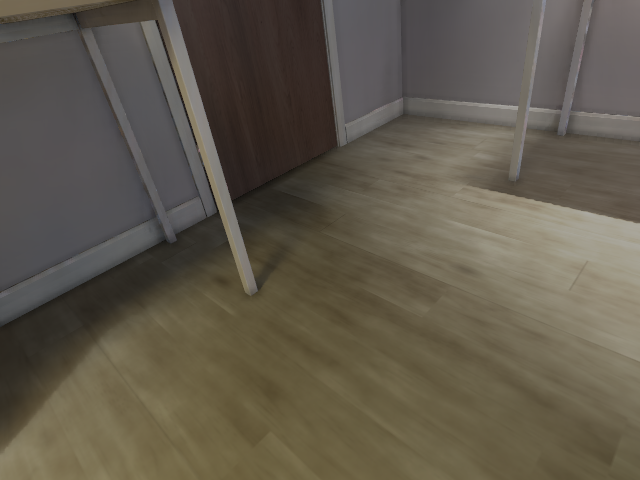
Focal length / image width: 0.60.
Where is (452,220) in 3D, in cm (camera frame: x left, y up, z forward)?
(-46.3, 6.8, 137.0)

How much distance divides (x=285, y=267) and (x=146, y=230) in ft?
1.918

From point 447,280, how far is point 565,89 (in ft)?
4.214

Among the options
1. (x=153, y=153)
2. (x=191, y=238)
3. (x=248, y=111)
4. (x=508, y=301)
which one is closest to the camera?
(x=508, y=301)

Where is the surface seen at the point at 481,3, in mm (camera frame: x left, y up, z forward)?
(-763, 1117, 1851)

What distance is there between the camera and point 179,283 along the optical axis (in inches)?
50.50

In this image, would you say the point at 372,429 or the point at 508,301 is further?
the point at 508,301

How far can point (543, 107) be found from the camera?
6.173 ft

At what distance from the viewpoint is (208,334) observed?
1070 millimetres

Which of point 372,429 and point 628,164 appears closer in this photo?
point 372,429

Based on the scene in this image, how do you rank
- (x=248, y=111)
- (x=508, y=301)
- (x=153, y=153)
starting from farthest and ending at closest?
1. (x=248, y=111)
2. (x=153, y=153)
3. (x=508, y=301)

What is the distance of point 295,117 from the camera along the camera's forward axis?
6.035 feet

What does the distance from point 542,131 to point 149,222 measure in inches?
72.25

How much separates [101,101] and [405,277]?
1.099m

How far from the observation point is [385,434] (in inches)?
30.45

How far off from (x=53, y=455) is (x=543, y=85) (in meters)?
2.238

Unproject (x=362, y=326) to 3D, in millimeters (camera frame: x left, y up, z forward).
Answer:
(-110, -224, 1017)

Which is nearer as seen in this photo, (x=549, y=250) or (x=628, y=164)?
(x=549, y=250)

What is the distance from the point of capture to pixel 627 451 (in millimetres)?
689

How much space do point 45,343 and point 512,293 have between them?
1315mm

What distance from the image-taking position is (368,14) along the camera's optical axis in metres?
1.974

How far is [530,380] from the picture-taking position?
0.827 meters

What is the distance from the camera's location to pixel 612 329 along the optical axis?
2.967 feet
